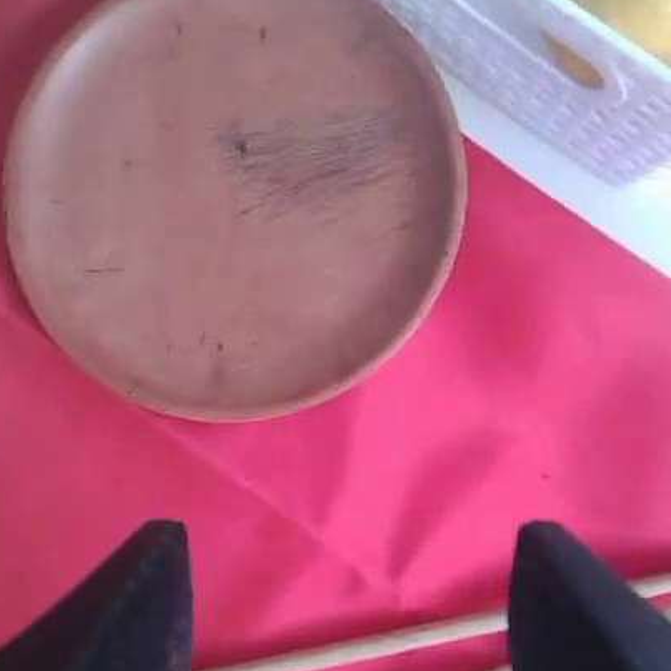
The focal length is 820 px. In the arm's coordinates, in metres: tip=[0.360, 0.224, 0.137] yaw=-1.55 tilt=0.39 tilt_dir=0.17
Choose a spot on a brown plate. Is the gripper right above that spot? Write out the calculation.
Brown plate: at (235, 175)
Where the gripper would land: (373, 469)
Offset right in the image ≈ -0.048 m
Offset up in the image ≈ 0.098 m
Image right, in the arm's axes = (cos(yaw), sin(yaw)) = (cos(-1.55), sin(-1.55)) = (0.021, -1.000)
Image up, in the arm's axes = (-sin(yaw), cos(yaw)) = (1.000, 0.021)
Move = offset right × image right + offset up × image up = -0.048 × (0.021, -1.000) + 0.098 × (1.000, 0.021) = (0.097, 0.050) m
Target = tip + move = (0.360, 0.224) + (0.097, 0.050) = (0.457, 0.274) m
Distance to move = √(0.097² + 0.050²) = 0.109 m
Lined up (within 0.02 m)? 0.109 ≥ 0.02, so no
